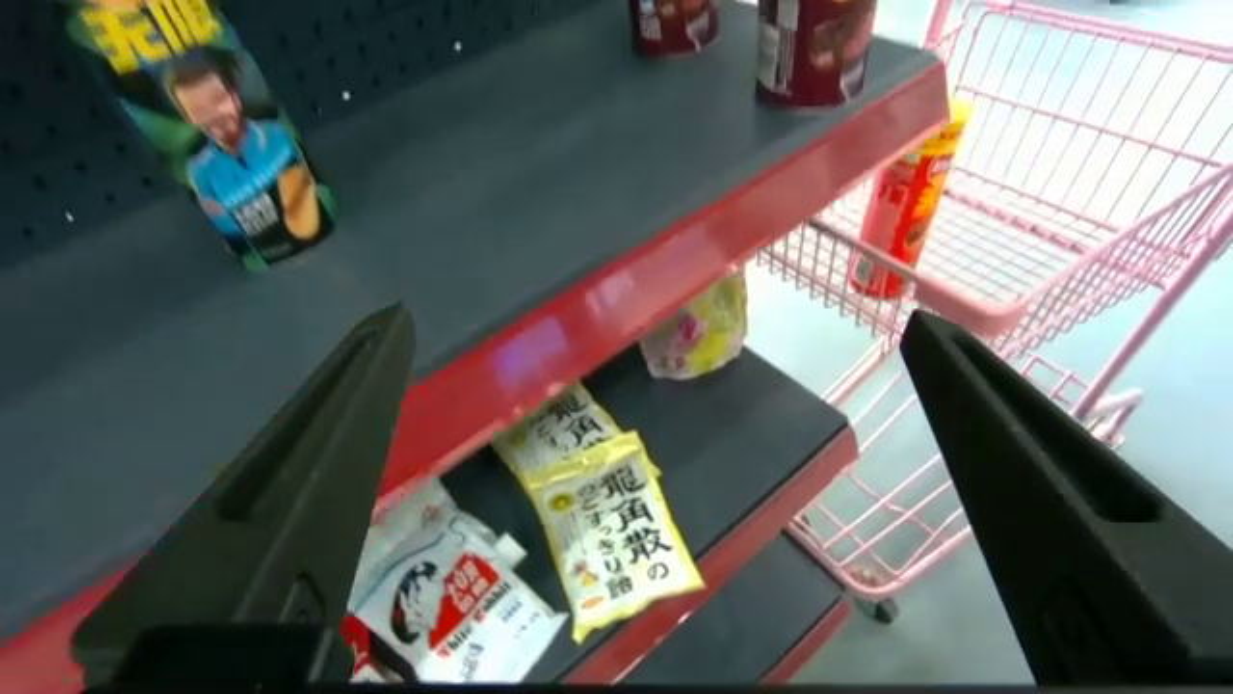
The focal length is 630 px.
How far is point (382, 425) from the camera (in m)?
0.108
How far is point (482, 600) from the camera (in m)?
0.607
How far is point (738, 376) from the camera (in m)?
0.795
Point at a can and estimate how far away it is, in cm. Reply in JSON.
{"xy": [815, 31], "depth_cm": 34.8}
